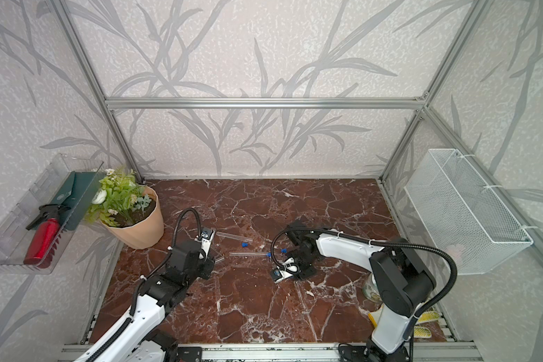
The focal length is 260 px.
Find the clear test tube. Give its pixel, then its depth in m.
(238, 254), 0.972 m
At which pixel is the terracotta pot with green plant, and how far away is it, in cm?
(131, 213), 95.3 cm
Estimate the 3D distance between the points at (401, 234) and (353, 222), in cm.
19.3
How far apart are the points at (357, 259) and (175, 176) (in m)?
0.956
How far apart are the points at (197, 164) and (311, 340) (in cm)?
85.5
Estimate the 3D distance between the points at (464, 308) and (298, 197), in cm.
67.5
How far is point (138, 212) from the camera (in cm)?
95.8
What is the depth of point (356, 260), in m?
0.576
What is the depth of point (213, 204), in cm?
113.5
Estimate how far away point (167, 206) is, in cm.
113.0
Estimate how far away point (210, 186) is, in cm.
120.3
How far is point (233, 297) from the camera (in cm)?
87.4
